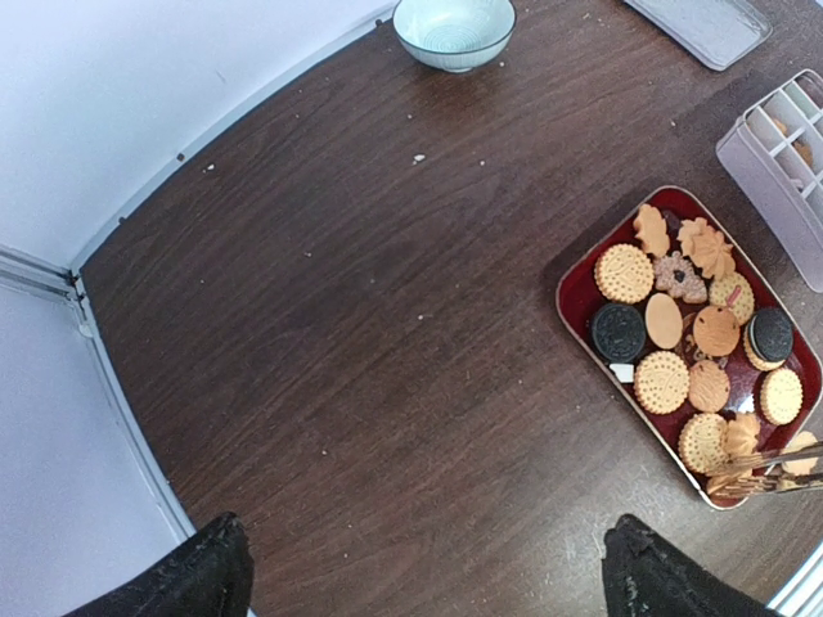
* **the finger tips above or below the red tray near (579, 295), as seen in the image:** below
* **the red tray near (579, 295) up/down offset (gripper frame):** 2.7 centimeters down
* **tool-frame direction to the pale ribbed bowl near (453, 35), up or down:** up
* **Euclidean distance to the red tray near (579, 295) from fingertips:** 26.8 centimeters
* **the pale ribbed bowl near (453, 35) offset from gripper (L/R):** 2.5 centimeters right
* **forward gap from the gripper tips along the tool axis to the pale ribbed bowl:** 38.1 centimeters
